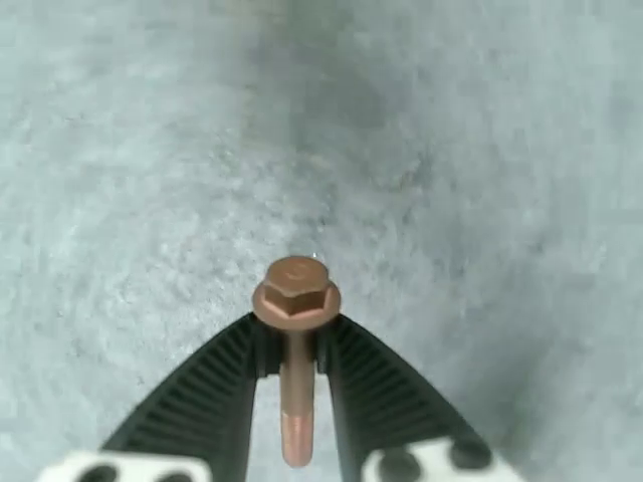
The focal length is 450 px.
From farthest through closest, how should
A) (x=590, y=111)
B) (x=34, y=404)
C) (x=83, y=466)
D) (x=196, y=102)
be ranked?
(x=34, y=404), (x=196, y=102), (x=590, y=111), (x=83, y=466)

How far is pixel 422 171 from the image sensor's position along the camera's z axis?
20.6 cm

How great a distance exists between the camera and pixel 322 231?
21.8cm

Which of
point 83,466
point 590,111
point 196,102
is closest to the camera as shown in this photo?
point 83,466

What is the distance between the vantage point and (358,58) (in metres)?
0.200

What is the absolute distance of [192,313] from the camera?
0.236 metres

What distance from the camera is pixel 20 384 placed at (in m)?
0.259

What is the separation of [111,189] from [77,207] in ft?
0.071

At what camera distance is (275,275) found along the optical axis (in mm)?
113

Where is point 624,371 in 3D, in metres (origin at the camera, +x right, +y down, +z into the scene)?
(0.142, 0.060, 0.211)

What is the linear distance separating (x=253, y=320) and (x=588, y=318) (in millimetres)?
167

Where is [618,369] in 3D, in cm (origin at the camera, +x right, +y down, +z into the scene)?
(13.9, 5.9, 21.1)

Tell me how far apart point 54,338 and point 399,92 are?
0.728 feet

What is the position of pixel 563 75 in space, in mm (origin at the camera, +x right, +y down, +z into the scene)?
(102, -69, 191)

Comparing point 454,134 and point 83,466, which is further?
point 454,134

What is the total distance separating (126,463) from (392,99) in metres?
0.174

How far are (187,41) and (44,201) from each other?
0.112 meters

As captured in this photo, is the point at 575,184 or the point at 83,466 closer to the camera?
the point at 83,466

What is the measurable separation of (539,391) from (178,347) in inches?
7.16

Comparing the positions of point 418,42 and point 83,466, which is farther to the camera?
point 418,42

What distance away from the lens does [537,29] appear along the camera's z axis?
188 mm

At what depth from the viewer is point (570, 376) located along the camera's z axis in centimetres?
21.5

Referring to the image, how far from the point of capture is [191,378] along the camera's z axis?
9.8 cm
